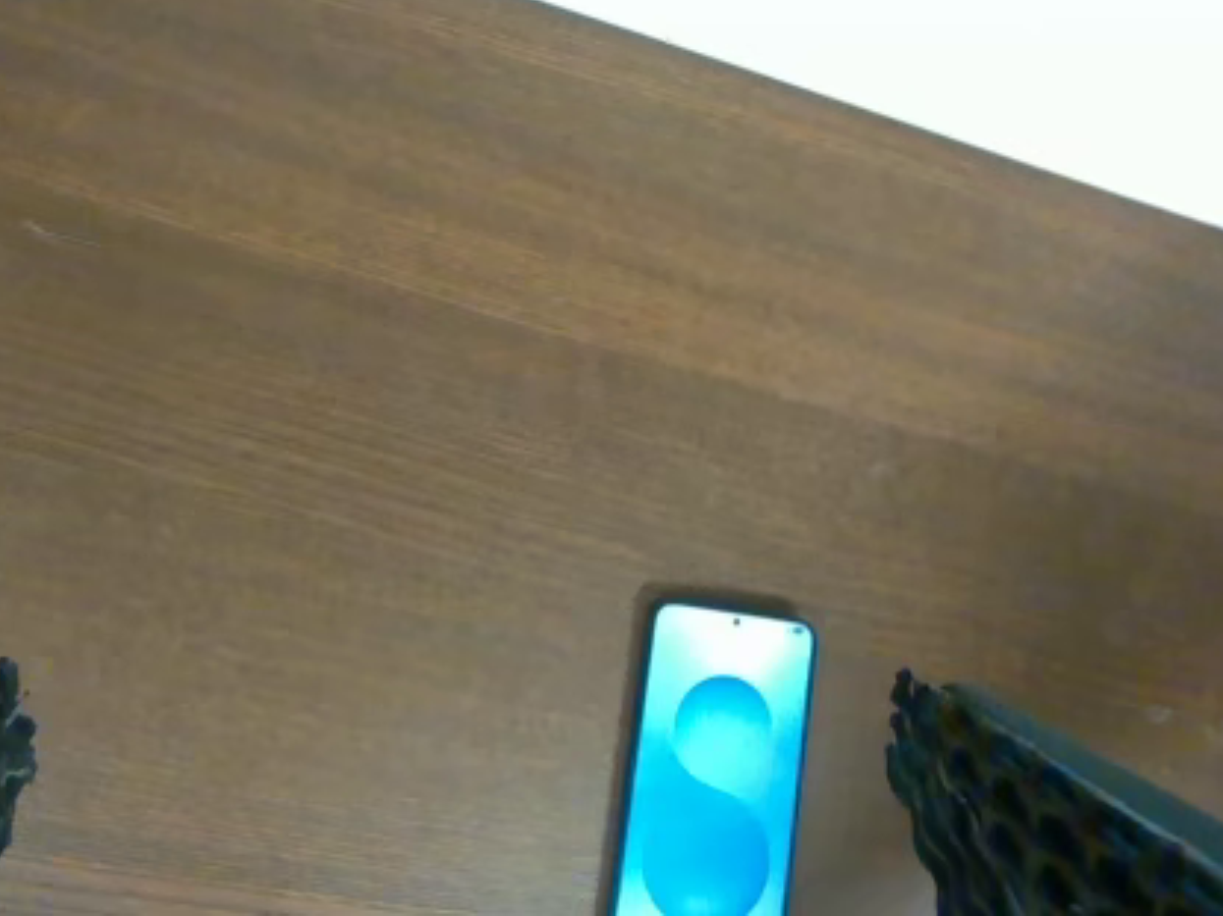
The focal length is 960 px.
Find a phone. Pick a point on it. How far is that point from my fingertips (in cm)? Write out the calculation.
Where the fingertips would meet: pixel (470, 726), depth: about 9.5 cm
Phone: pixel (729, 661), depth: about 41.0 cm
Forward = object depth - fingertip depth = 41.0 - 9.5 = 31.5 cm
Right of the fingertips: about 10.8 cm
Down from the fingertips: about 8.3 cm
Straight-line distance = sqrt(forward^2 + right^2 + down^2) = sqrt(31.5^2 + 10.8^2 + 8.3^2) = 34.3 cm
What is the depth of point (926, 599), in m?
0.441
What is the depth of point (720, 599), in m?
0.423
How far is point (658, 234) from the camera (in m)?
0.439
